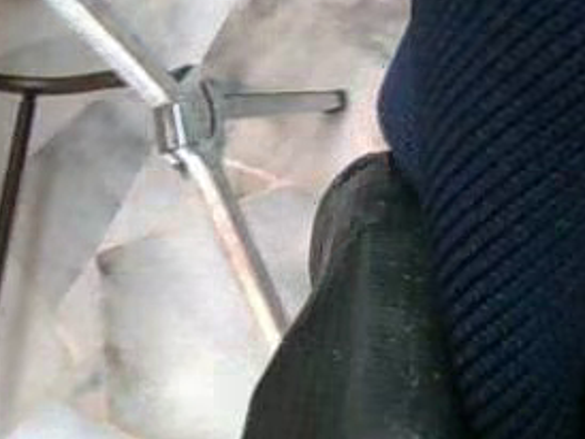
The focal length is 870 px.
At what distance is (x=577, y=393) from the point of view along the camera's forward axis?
5.8cm

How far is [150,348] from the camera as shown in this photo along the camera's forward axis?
3.017 ft

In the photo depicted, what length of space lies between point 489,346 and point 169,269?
91.2 centimetres

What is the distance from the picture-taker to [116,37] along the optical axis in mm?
573

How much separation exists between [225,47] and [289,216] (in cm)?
28.4

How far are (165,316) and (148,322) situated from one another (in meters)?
0.019

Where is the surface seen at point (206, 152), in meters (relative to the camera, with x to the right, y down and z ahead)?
(-0.061, -0.050, 0.641)

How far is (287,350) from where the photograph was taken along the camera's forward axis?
0.066 metres

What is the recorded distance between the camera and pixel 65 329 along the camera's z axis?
97.8 cm

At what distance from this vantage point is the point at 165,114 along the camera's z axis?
619 millimetres

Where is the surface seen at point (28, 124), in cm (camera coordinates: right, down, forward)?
(-28.1, -10.5, 97.5)

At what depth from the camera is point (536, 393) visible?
0.057 meters

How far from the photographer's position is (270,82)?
3.389 ft

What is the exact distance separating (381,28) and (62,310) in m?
0.475

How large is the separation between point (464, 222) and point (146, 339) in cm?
89.0

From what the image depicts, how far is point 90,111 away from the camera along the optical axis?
114.3 centimetres

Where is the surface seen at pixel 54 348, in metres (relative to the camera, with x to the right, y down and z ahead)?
(-0.246, 0.133, 0.971)
